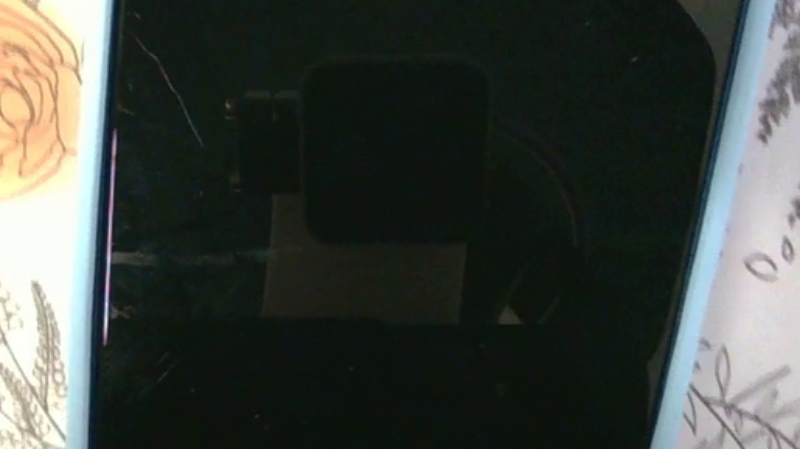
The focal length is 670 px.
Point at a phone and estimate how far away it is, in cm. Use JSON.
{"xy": [415, 117], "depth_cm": 8.4}
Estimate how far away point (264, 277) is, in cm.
8.6
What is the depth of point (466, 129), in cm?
8.4
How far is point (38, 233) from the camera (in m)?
0.090
